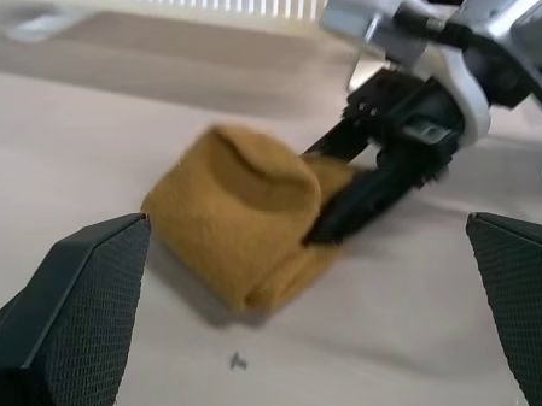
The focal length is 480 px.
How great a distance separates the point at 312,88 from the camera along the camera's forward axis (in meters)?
0.397

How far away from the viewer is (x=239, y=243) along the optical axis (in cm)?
21.8

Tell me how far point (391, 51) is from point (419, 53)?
1.3 cm

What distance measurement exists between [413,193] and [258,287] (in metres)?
0.122

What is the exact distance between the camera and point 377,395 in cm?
18.3

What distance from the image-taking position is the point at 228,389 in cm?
18.3

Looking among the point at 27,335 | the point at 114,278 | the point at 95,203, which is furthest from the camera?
the point at 95,203

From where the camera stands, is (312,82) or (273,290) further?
(312,82)

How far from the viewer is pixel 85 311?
0.069m

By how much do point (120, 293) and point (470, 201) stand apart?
0.792ft

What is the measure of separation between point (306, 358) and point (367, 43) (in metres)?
0.147

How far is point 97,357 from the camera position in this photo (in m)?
0.073

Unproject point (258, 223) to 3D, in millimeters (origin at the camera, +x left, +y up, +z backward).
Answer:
(6, -10, -224)

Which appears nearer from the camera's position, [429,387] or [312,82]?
[429,387]

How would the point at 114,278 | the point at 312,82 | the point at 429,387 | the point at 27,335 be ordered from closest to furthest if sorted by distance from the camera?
the point at 27,335, the point at 114,278, the point at 429,387, the point at 312,82

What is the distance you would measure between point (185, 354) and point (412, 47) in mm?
173

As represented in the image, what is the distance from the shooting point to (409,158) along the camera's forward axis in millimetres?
233

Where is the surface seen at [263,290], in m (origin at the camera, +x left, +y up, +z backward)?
(0.003, -0.039, -0.212)

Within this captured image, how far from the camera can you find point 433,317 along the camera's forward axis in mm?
213

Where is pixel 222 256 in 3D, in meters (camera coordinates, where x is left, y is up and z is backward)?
(0.022, -0.024, -0.215)

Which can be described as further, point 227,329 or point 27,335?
point 227,329

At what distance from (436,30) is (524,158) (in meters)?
0.153

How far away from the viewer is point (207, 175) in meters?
0.232
